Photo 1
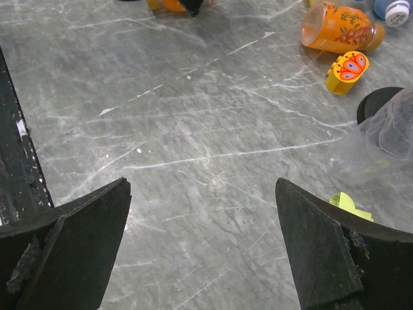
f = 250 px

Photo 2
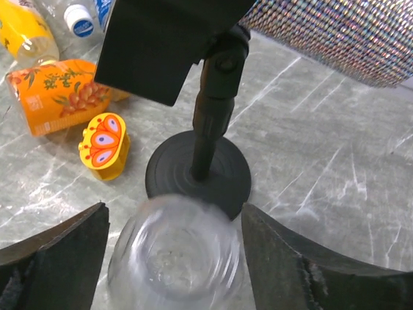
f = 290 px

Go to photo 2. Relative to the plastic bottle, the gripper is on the right.
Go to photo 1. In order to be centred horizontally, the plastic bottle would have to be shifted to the left.
